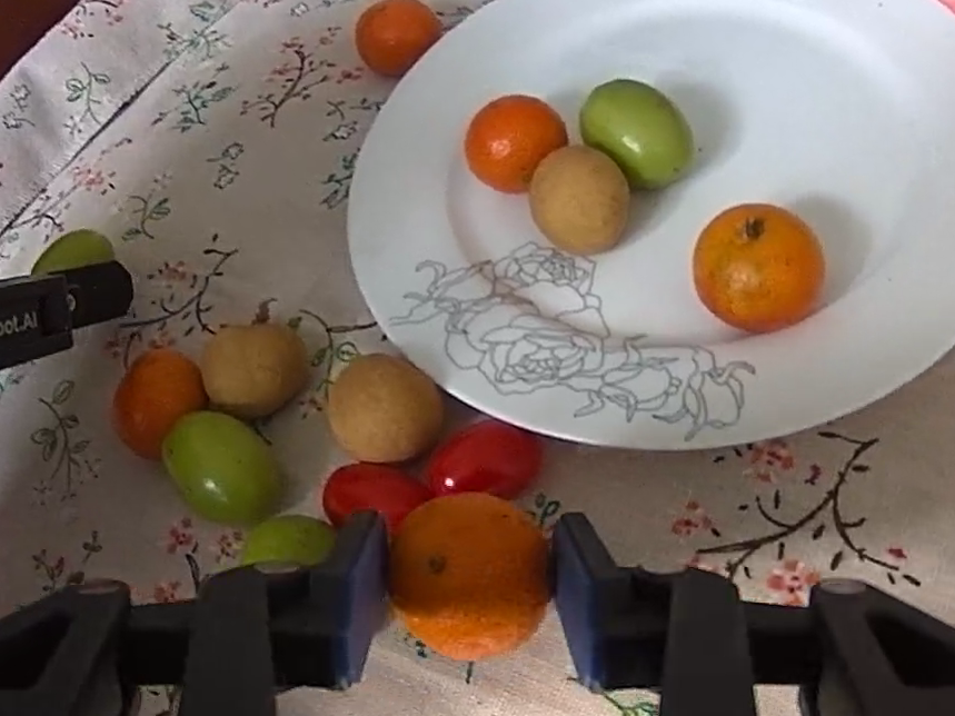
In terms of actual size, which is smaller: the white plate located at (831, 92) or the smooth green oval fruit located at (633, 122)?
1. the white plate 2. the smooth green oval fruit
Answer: 2
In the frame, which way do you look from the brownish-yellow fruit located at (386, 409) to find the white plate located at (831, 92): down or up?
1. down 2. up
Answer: 2
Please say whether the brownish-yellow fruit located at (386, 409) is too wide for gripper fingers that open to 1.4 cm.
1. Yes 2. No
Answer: 1
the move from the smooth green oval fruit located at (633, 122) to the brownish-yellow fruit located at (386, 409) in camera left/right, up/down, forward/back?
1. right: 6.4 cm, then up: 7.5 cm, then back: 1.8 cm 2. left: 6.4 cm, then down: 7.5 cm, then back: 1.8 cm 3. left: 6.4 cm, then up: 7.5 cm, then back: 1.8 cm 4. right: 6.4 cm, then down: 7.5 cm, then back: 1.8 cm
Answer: 2
